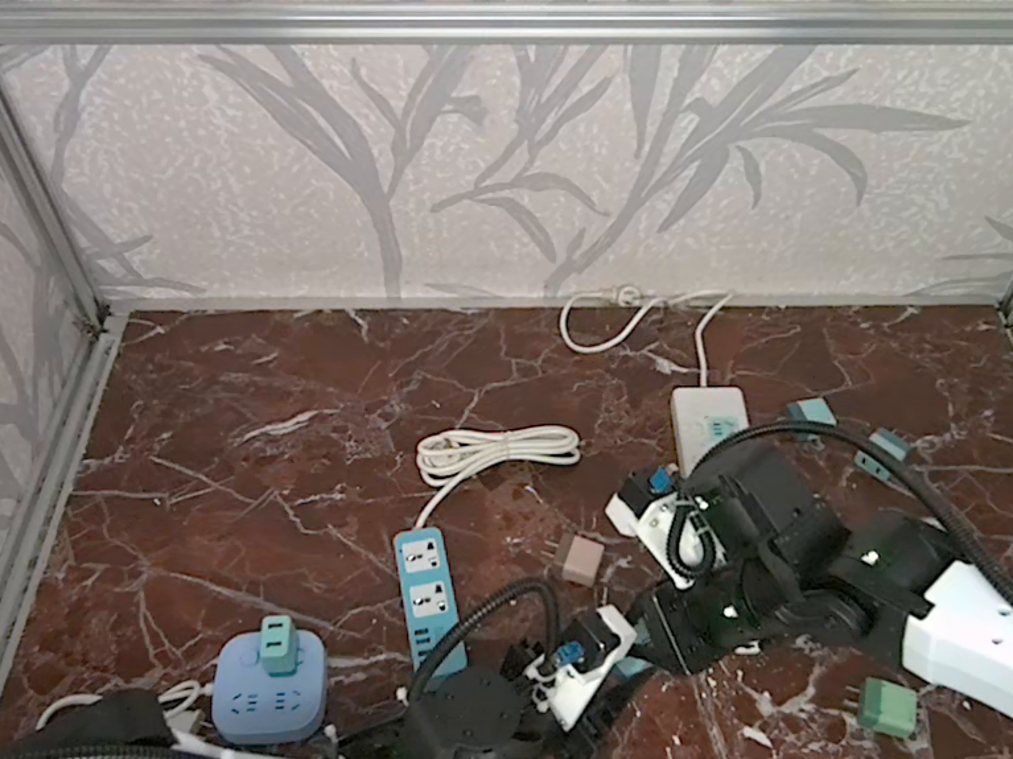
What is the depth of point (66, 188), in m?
1.15
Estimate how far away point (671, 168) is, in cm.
114.2
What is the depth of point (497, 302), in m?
1.28
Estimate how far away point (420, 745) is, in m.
0.62
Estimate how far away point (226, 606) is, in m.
0.99
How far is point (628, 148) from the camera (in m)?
1.12
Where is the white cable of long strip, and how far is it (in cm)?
(723, 297), 125.6 cm
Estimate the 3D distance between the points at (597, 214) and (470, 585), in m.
0.48
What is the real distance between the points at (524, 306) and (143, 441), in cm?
49.8
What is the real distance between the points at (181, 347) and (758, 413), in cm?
70.9
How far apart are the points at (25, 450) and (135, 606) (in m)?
0.29
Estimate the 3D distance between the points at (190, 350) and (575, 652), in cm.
74.0
